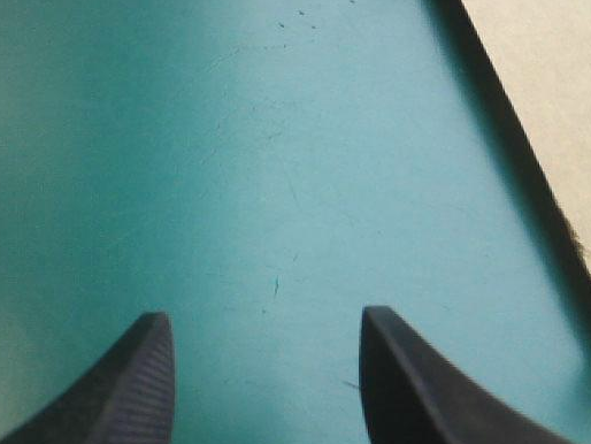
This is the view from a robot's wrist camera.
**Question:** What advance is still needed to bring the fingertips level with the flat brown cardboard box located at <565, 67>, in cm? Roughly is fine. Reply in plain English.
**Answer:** It's 20 cm.

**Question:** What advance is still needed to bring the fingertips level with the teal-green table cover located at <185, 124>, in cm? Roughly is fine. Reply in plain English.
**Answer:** It's 17 cm.

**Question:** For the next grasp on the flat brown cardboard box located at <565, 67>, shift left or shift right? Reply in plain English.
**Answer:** Confirmed: right.

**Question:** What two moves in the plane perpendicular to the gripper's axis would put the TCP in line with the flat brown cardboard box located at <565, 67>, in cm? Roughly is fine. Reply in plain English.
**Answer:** You'd move 16 cm right and 3 cm up.

